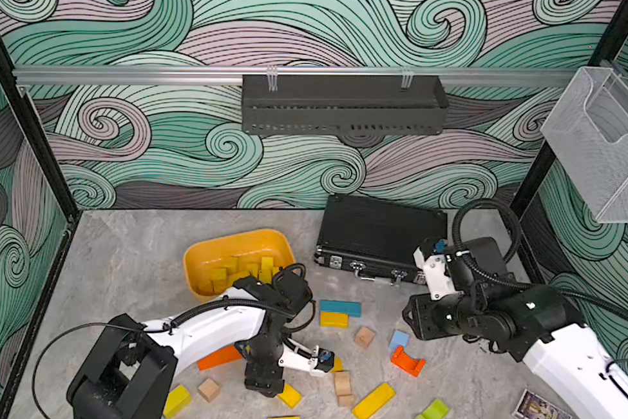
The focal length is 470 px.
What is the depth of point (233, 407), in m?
0.899
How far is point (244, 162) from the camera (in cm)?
116.8
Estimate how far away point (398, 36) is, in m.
0.926
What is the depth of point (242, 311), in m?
0.620
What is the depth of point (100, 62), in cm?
96.9
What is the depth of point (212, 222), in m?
1.215
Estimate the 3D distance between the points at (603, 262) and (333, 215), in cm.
57.6
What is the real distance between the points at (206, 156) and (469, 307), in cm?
75.7
